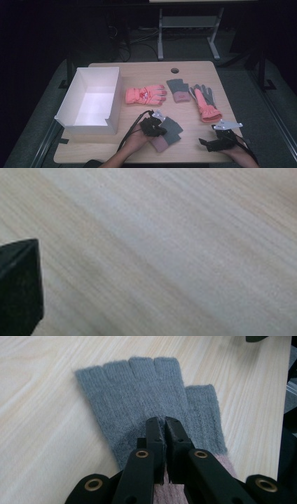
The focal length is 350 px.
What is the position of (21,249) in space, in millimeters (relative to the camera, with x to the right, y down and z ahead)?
(-29, -1, 82)

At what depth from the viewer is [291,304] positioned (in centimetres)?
11.2

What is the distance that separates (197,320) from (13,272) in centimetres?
6.0

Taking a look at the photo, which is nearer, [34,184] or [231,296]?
[231,296]

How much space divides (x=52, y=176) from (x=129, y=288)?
0.06 meters

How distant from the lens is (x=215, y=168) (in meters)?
0.14

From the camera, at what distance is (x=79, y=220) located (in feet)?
0.43

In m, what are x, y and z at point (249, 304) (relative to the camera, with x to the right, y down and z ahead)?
(0.033, 0.017, 0.113)

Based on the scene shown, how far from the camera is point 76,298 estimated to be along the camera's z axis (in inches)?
4.71

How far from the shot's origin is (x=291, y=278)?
0.379 ft

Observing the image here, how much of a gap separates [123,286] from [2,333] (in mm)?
50

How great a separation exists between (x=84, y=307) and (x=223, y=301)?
45mm

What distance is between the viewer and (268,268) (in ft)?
0.39

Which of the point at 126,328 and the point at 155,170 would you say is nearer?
the point at 126,328

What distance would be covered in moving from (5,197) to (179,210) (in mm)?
68

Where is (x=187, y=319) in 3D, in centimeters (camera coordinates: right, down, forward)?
(1.3, 2.1, 11.3)

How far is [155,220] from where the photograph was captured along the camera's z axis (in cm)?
12.9

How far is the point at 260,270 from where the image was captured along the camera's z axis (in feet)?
0.39

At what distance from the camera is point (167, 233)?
0.13m

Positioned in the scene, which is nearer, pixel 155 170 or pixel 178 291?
pixel 178 291

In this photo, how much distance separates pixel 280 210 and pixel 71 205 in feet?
0.26
